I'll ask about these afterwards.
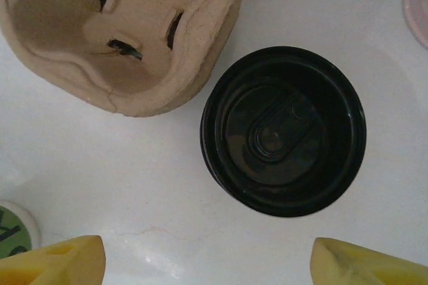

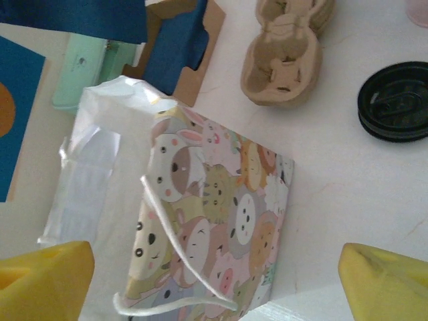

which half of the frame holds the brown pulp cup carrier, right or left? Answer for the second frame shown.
right

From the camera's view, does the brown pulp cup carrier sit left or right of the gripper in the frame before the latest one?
left

